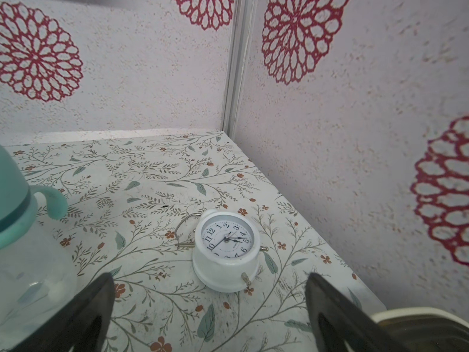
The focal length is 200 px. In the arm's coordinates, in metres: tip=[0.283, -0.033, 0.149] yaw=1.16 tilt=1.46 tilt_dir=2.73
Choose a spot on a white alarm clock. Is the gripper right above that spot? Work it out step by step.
White alarm clock: at (227, 248)
Going straight down, the gripper lands: below the picture
Gap right in the picture ≈ 0.026 m
Gap up in the picture ≈ 0.105 m
Picture right, in the arm's axes = (cos(yaw), sin(yaw)) = (cos(1.16), sin(1.16)) = (0.399, 0.917)
Picture up, in the arm's axes = (-sin(yaw), cos(yaw)) = (-0.917, 0.399)
Move = gap right * picture right + gap up * picture up = 0.026 * (0.399, 0.917) + 0.105 * (-0.917, 0.399) = (-0.086, 0.066) m
Target = tip + move = (0.283, -0.033) + (-0.086, 0.066) = (0.197, 0.033) m
Length of the move = sqrt((-0.086)^2 + 0.066^2) = 0.108 m
Lined up (within 0.02 m)? 0.108 >= 0.02, so no
